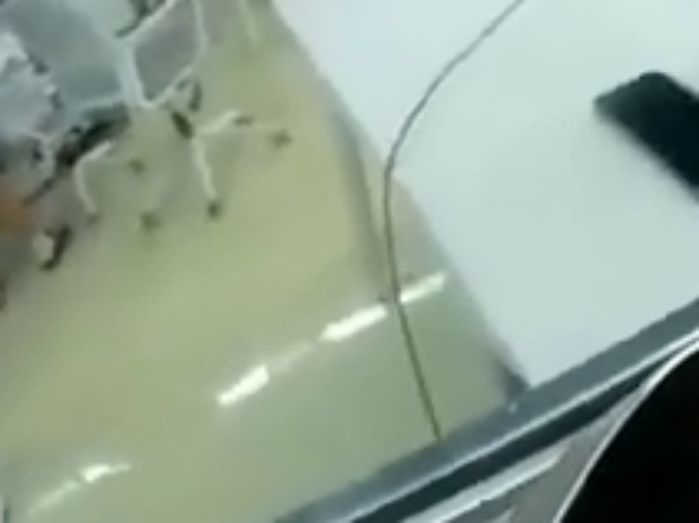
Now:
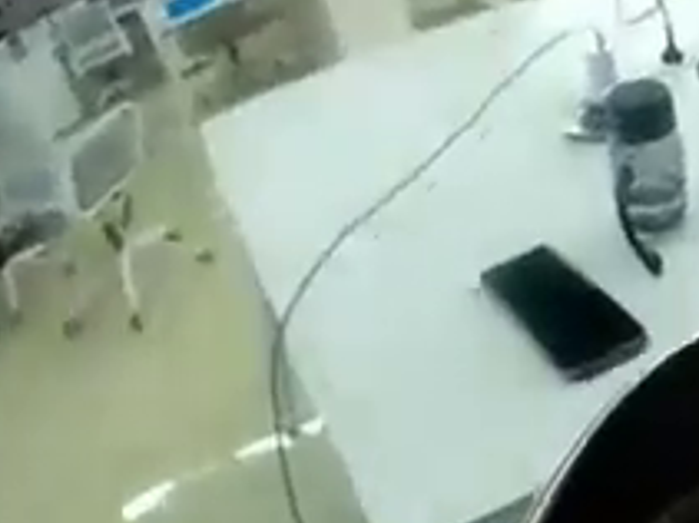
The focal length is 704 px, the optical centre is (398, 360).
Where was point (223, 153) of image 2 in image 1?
[299, 16]
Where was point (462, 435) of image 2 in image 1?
[596, 261]
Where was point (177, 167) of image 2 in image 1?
[240, 50]
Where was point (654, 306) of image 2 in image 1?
out of view
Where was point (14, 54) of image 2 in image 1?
out of view
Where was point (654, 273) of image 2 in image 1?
out of view
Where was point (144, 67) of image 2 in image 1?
out of view
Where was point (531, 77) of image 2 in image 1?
out of view
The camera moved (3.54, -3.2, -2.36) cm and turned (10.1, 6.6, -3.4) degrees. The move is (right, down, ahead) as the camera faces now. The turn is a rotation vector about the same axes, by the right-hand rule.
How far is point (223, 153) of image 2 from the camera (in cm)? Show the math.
Match in image 1: (299, 16)
Lens distortion: too large to triangulate
Depth by eye ≈ 111.1 cm
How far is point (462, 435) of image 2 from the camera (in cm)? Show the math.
Match in image 1: (596, 261)
Lens distortion: too large to triangulate
Depth by eye ≈ 50.3 cm
